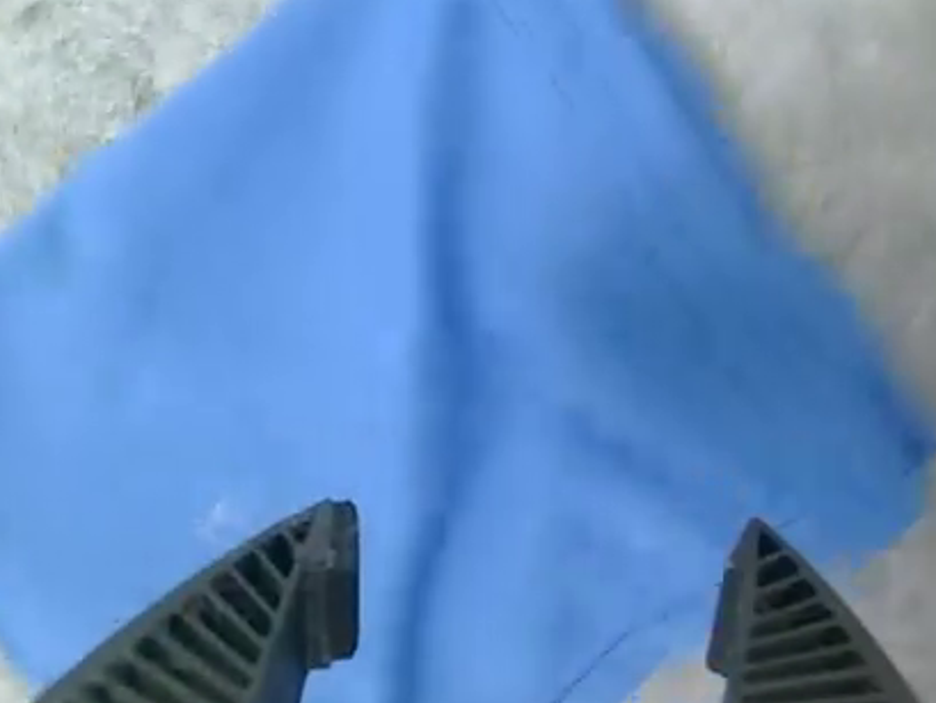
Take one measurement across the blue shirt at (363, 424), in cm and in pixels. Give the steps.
Actual span ≈ 18.2 cm
Edges: (25, 673), (738, 151)
Span in pixels = √((738 − 25)² + (673 − 151)²) = 884 px
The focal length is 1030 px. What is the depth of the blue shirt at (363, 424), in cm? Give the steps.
Distance = focal length × actual span / span in pixels = 1030 × 18.2 / 884 = 21.2 cm
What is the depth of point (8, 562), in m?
0.22
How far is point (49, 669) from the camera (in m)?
0.22
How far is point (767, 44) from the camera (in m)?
0.21
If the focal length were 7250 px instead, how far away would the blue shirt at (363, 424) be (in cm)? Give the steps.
Distance = focal length × actual span / span in pixels = 7250 × 18.2 / 884 = 149.3 cm
